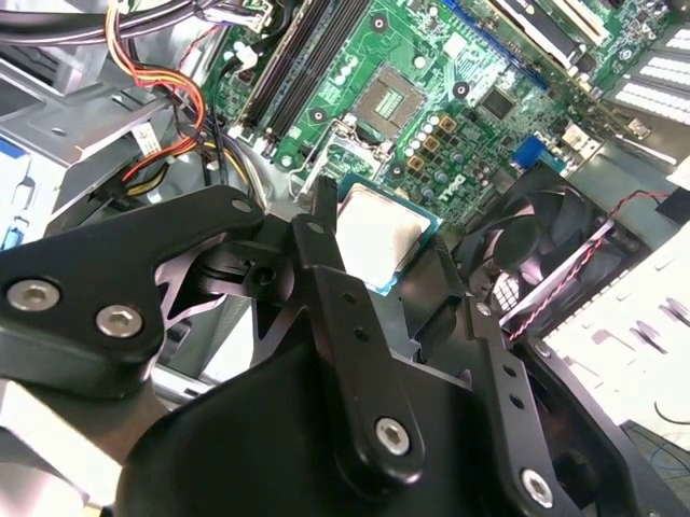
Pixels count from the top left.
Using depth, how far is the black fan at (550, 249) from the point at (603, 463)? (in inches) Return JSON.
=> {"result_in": 6.8}
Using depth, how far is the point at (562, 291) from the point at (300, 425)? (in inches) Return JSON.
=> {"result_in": 8.0}
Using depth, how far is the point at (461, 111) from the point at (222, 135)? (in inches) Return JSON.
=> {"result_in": 7.1}
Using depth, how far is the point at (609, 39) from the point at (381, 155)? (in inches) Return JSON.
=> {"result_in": 6.9}
